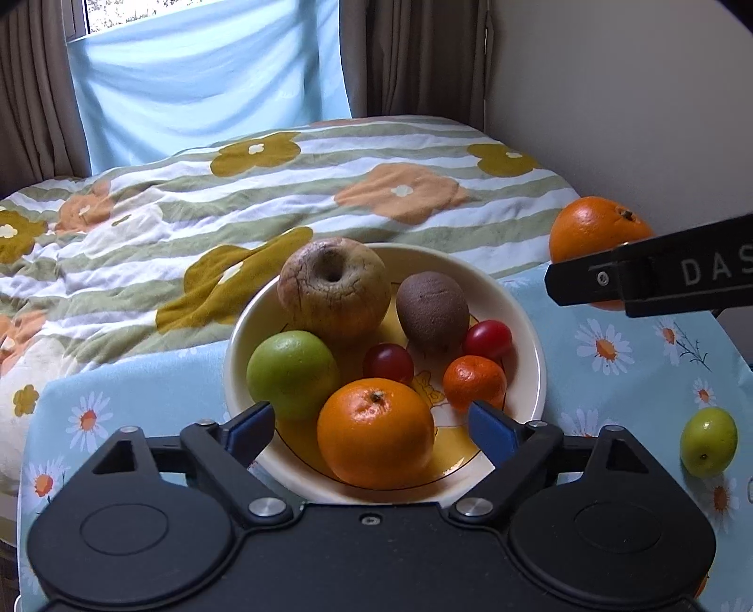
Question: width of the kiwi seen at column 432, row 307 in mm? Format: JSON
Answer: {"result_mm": 47}

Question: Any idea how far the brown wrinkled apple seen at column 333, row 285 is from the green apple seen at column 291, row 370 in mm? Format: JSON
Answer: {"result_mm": 56}

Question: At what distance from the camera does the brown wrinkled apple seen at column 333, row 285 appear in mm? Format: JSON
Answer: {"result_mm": 205}

